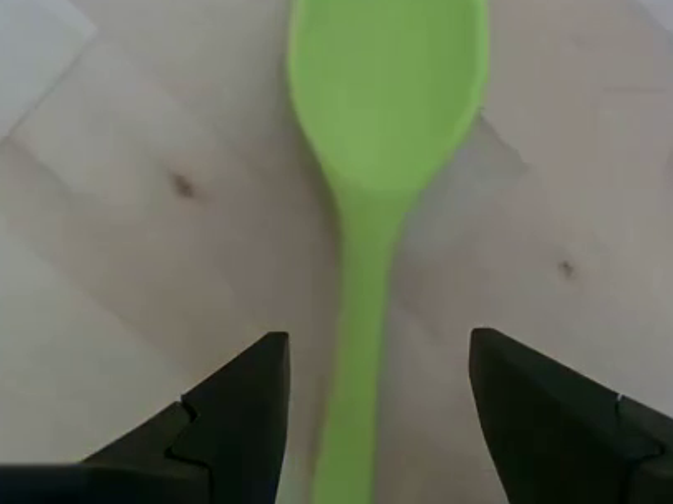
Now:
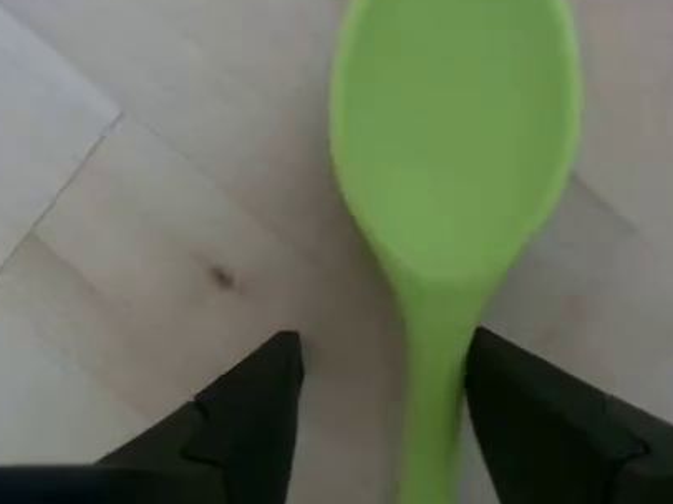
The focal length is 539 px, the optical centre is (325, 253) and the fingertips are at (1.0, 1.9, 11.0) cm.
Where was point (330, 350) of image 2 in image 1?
[274, 251]
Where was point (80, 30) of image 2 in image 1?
out of view
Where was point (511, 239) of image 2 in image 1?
[431, 158]
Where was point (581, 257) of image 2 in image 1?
[476, 185]
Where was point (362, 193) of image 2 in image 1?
[310, 108]
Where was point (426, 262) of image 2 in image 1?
[362, 174]
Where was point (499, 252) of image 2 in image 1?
[421, 169]
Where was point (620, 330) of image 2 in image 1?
[509, 246]
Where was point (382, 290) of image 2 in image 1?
[322, 201]
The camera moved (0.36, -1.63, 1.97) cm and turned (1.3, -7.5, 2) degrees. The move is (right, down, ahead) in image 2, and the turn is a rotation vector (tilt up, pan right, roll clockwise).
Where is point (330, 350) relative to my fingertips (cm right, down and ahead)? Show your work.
Same point in image 1: (274, 251)
Lens distortion: small
With the camera's turn undone = (274, 251) rotated by (-1.3, 7.5, -2) degrees = (345, 264)
Shift in y = 264 - 350 = -86 px
Pixels from centre = 264 - 253 = 11 px
Depth = (focal length * move down - pixels from centre * move ahead) / shift = (539 * (-1.63) - 11 * 1.97) / (-86) = (-878.57 - 21.67) / (-86) = -900.24 / (-86) = 10.5 cm
Right of the camera = (x - centre x) * depth / focal length = (330 - 325) * 10.5 / 539 = 0.1 cm
Down from the camera = (y - centre y) * depth / focal length = (350 - 253) * 10.5 / 539 = 1.9 cm
From the fingertips = (right, down, depth) - fingertips = (0.1, 1.9, 10.5) - (1.0, 1.9, 11.0) = (-0.9, 0.0, -0.5) cm
Would the fingertips close on that exact spot? yes
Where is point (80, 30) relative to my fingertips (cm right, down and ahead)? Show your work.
Same point in image 1: out of view, so can't triangulate
Estimated depth: about 9.8 cm
Right of the camera = (x - centre x) * depth / focal length = (80 - 325) * 9.8 / 539 = -4.5 cm
Down from the camera = (y - centre y) * depth / focal length = (30 - 253) * 9.8 / 539 = -4.1 cm
From the fingertips = (right, down, depth) - fingertips = (-4.5, -4.1, 9.8) - (1.0, 1.9, 11.0) = (-5.5, -6.0, -1.2) cm
Would the fingertips close on that exact spot? no
